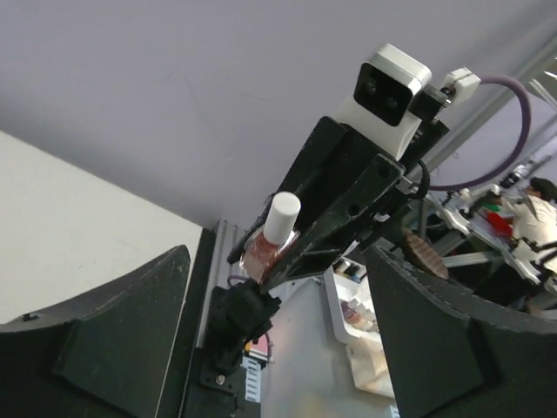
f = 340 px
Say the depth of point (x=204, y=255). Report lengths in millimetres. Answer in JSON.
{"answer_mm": 739}

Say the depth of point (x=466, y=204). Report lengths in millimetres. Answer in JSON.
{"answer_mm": 2251}

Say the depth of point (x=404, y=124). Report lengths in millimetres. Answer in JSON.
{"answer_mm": 249}

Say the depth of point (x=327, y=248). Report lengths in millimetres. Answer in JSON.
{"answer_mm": 259}

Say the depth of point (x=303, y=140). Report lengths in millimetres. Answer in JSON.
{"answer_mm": 721}

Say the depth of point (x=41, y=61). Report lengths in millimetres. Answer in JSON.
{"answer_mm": 605}

